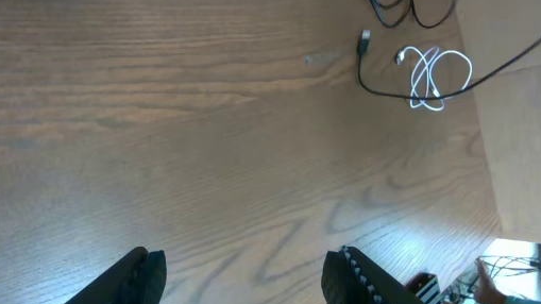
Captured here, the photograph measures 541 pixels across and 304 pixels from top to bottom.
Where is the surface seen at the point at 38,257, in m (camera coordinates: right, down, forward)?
(-0.213, 0.097, 0.302)

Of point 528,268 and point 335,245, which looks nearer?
point 335,245

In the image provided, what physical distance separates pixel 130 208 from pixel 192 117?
126 mm

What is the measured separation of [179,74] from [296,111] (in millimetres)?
183

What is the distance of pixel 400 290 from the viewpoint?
0.073 meters

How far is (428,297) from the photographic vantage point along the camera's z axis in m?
0.647

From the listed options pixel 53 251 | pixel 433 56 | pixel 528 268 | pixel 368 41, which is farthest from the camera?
pixel 528 268

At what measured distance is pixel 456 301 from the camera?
227.6 cm

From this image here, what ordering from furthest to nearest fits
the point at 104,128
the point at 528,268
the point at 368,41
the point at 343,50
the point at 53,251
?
1. the point at 528,268
2. the point at 368,41
3. the point at 343,50
4. the point at 104,128
5. the point at 53,251

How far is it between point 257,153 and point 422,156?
1.308 feet

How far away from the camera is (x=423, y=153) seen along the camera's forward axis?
0.706 m

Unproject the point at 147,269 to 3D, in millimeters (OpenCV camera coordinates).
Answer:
(-33, 31, 90)

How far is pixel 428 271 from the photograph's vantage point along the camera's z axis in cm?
68.6

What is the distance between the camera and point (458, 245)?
2.508ft

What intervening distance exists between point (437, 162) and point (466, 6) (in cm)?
39.3

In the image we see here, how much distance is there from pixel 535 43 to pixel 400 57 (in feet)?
1.055

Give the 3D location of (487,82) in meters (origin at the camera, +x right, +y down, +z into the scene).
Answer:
(0.511, -0.165, 0.845)

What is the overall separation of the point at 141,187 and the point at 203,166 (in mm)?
77

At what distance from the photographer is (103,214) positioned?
1.111 feet

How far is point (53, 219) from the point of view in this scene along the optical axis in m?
0.311

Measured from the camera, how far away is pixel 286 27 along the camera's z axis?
1.663ft

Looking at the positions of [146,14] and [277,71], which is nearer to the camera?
[146,14]

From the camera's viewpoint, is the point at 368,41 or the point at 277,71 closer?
the point at 277,71
